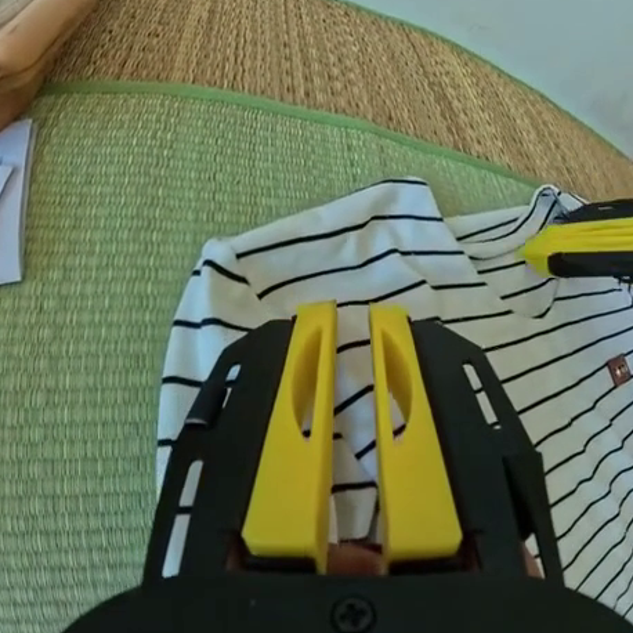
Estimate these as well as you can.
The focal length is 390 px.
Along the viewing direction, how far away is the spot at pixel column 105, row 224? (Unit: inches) 9.6
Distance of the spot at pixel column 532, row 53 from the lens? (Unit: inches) 24.8
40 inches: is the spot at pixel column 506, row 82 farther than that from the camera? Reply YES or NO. NO
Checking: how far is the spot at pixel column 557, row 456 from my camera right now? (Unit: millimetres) 292
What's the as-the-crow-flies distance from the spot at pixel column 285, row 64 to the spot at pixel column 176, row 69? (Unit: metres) 0.126
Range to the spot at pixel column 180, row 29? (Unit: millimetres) 354
